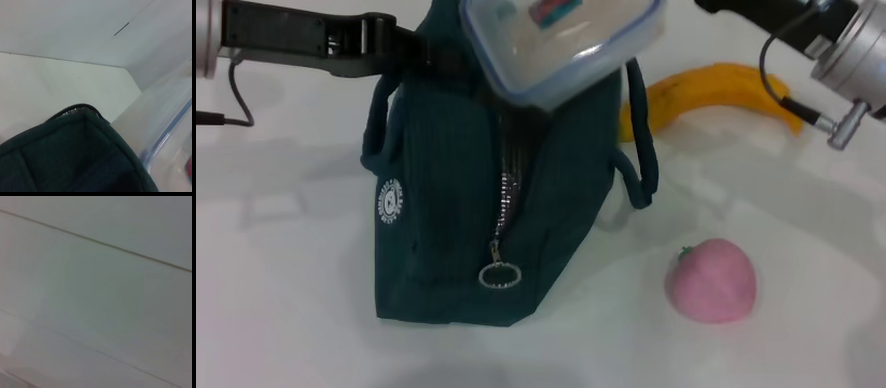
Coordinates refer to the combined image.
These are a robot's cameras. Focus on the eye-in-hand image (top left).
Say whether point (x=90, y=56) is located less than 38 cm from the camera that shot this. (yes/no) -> no
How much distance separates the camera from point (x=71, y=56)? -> From the lens, point (x=71, y=56) is about 62.6 cm away.
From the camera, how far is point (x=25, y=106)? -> The distance from the camera to point (x=25, y=106) comes out to 44.9 cm.
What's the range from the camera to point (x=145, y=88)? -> In camera coordinates, point (x=145, y=88) has a depth of 130.8 cm.
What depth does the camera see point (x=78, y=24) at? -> The range from the camera to point (x=78, y=24) is 52.2 cm.
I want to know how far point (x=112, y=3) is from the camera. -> The z-distance from the camera to point (x=112, y=3) is 52.3 cm.
